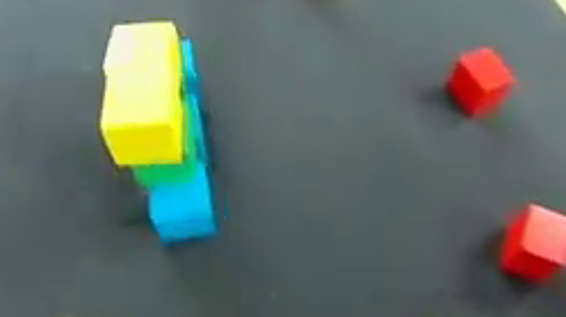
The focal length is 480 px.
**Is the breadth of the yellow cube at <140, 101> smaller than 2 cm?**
No

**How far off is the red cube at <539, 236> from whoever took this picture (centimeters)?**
22.6 cm

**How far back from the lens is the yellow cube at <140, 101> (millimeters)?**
198 mm

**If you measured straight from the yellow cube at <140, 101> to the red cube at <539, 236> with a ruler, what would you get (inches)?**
8.6 in

